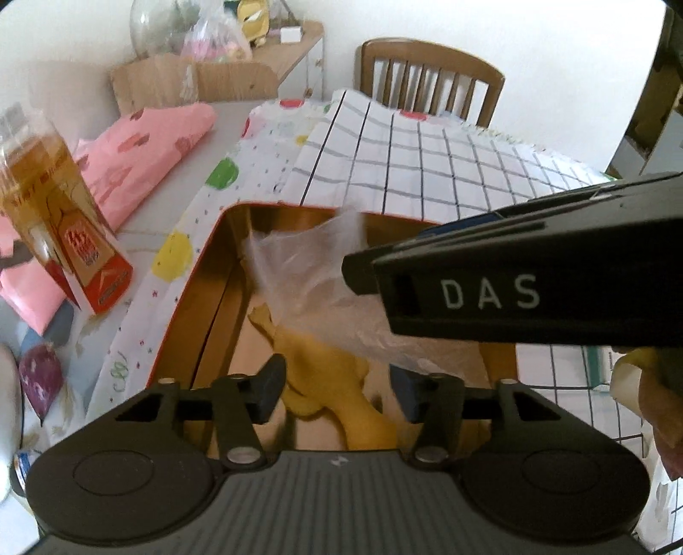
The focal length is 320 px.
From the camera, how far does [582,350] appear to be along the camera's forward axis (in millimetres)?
218

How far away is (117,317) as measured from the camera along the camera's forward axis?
220 mm

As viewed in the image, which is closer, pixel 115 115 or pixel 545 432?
pixel 545 432

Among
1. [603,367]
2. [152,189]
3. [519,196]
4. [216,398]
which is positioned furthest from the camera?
[519,196]

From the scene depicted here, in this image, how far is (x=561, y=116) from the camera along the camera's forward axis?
89.8 centimetres

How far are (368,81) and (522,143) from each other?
68.4 cm

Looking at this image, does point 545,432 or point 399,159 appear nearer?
point 545,432

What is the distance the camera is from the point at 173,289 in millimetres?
237

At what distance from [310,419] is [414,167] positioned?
292 millimetres

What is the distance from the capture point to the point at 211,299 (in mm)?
197

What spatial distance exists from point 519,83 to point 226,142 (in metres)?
1.08

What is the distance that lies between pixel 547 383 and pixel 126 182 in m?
0.46

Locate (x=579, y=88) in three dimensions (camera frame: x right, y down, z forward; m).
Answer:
(0.918, -0.746, 0.777)

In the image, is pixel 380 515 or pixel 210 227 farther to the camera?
pixel 210 227

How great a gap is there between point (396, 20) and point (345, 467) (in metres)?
1.15

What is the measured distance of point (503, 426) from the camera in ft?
0.21

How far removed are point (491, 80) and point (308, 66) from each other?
0.55m

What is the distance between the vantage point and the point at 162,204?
300 millimetres

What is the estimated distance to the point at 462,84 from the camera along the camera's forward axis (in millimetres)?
833

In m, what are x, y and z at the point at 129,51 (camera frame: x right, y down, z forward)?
(-0.439, -0.489, 0.421)

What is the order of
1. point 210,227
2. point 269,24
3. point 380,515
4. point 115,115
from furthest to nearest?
point 269,24
point 115,115
point 210,227
point 380,515

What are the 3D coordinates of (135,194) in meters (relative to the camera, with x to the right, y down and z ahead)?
(-0.223, -0.098, 0.291)

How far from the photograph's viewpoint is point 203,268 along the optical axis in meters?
0.18
